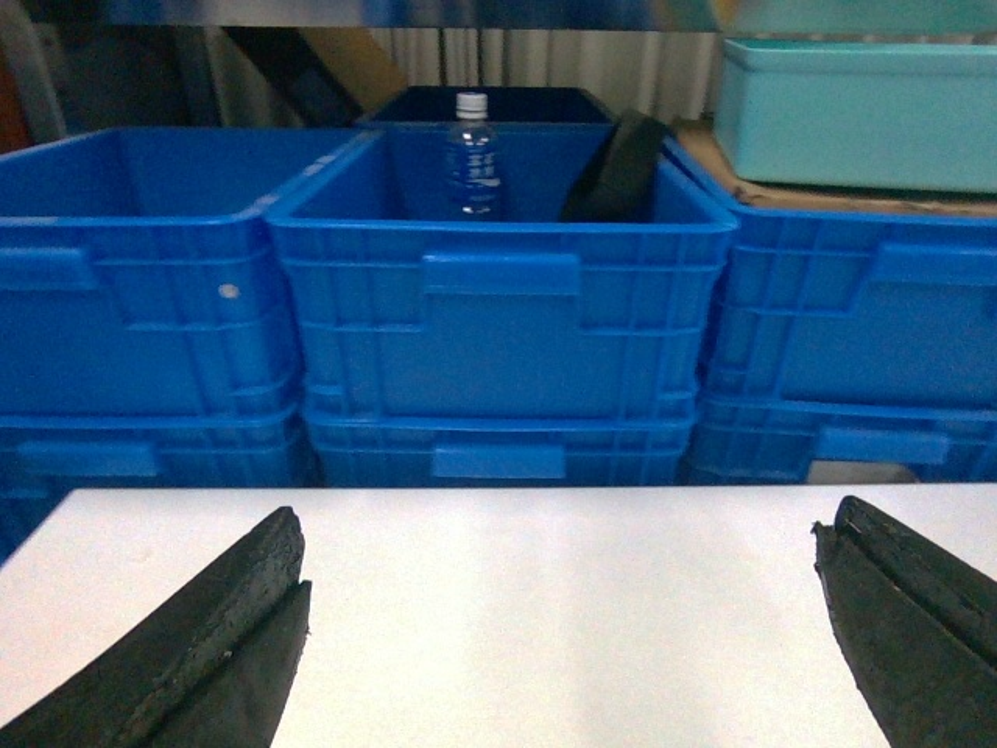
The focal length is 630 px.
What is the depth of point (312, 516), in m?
0.470
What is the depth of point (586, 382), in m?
0.472
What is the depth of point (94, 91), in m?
0.750
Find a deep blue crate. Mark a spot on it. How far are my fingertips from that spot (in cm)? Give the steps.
Where the fingertips would meet: at (567, 528), depth ~ 10.0 cm
Deep blue crate: at (527, 315), depth ~ 44.1 cm
Ahead = object depth - fingertip depth = 44.1 - 10.0 = 34.1 cm
Right of the fingertips ~ 0.2 cm
Down from the fingertips ~ -7.2 cm
Distance = sqrt(ahead**2 + right**2 + down**2) = sqrt(34.1**2 + 0.2**2 + (-7.2)**2) = 34.9 cm
